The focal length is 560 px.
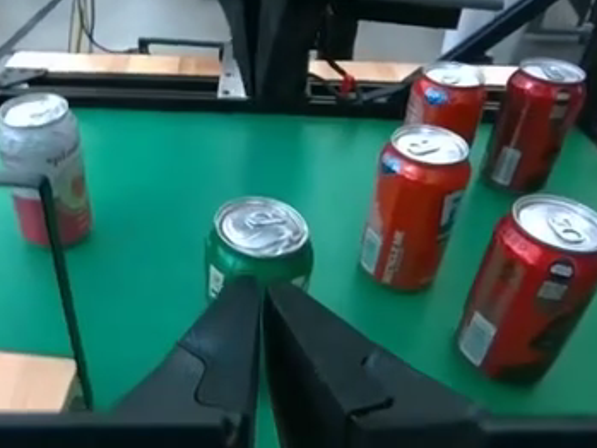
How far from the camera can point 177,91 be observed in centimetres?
67.6

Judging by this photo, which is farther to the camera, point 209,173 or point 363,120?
point 363,120

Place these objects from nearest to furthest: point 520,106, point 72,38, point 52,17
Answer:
1. point 520,106
2. point 72,38
3. point 52,17

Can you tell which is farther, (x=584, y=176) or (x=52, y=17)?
(x=52, y=17)

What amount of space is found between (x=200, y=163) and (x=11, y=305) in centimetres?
25.0

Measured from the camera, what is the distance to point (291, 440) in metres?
0.084

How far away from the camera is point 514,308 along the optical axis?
368 mm

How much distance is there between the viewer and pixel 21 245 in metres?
0.456

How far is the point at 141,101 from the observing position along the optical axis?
661 mm

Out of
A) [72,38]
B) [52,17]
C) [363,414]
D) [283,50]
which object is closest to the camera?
[363,414]

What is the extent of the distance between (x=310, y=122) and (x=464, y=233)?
0.232 meters

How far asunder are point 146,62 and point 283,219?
1.848 ft

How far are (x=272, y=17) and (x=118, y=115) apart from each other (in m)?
0.415

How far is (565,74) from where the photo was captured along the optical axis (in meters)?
0.542

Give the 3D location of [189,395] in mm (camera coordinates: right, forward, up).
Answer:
(-12, 60, -19)

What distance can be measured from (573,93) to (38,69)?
0.626 m

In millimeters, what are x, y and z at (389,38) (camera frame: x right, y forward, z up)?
(385, 2481, 814)

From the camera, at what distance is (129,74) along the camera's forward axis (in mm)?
713

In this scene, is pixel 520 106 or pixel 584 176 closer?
pixel 520 106

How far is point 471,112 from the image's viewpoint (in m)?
0.515

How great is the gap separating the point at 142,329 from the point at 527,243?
0.263 m

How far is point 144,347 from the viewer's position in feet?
1.287

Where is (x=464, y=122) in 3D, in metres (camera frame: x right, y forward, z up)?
(0.144, 0.519, 0.091)
